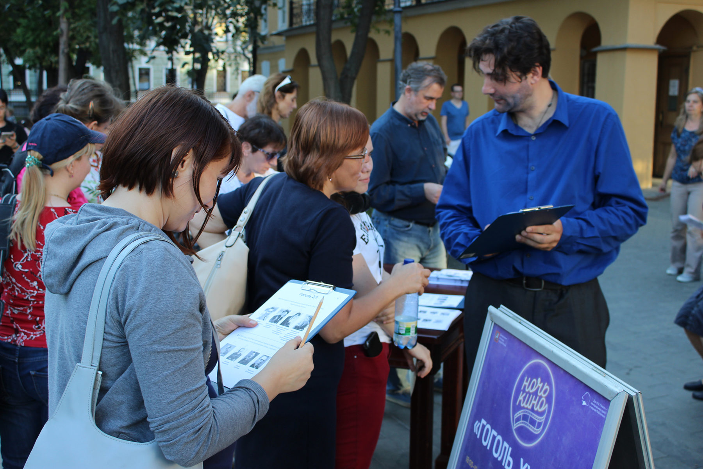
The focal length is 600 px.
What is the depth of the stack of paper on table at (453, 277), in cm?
371.5
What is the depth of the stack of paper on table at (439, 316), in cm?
298.0
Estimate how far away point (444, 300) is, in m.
3.26
